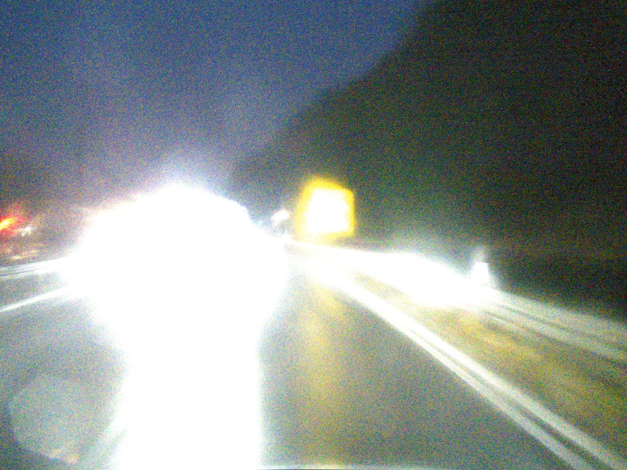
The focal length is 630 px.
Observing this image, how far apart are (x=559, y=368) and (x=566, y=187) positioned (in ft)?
34.1

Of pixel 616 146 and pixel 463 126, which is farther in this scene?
pixel 463 126

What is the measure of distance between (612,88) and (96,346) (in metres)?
12.8

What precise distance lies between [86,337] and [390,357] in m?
4.51

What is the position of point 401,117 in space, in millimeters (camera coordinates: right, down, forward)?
(4262, -5449, 30762)

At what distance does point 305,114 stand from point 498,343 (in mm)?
37947

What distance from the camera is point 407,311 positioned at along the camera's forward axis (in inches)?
457

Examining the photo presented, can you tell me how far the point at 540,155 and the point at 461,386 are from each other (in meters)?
11.2

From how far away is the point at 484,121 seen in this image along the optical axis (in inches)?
824

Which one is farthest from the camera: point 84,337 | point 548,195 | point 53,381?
point 548,195

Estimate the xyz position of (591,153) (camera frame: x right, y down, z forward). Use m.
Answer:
(6.79, -1.89, 15.52)

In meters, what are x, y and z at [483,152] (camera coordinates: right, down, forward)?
(5.43, -2.51, 20.23)

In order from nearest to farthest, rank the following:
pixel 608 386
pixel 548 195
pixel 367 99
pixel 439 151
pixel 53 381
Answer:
pixel 608 386, pixel 53 381, pixel 548 195, pixel 439 151, pixel 367 99

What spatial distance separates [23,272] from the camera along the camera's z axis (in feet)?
115

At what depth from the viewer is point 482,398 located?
643 centimetres

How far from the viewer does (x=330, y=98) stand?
44194mm

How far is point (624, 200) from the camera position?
13.6m

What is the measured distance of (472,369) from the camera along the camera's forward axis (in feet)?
23.7

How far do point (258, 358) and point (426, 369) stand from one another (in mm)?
2025

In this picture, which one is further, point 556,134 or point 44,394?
point 556,134

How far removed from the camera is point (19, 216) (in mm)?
34943

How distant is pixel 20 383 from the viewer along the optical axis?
647cm
